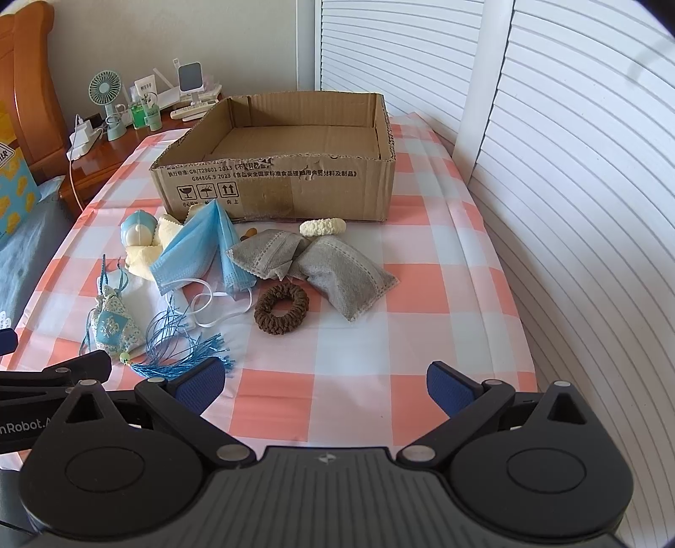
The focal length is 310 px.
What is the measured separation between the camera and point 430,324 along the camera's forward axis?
251 millimetres

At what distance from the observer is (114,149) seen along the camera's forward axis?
0.63 metres

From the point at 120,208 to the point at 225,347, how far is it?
0.29 m

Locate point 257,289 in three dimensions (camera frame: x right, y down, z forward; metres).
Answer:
(-0.060, 0.000, 0.278)

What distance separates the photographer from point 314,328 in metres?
0.25

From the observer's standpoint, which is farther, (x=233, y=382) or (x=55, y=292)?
(x=55, y=292)

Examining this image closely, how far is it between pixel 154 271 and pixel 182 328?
0.05m

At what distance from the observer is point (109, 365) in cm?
13.8

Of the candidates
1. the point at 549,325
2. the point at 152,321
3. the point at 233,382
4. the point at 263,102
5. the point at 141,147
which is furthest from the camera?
the point at 141,147

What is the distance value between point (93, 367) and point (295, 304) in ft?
0.53

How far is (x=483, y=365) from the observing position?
226mm

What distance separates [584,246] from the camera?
0.27m

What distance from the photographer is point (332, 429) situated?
201mm

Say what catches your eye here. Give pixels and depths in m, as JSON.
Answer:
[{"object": "checked tablecloth", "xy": [422, 295], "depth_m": 0.270}, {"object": "cardboard box", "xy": [279, 190], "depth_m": 0.299}]

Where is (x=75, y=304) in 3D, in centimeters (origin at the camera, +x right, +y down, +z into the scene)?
(-28.0, 1.7, 27.0)

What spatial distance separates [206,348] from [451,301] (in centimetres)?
21.3

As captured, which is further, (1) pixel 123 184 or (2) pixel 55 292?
(1) pixel 123 184

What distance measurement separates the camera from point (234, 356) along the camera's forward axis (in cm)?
23.8
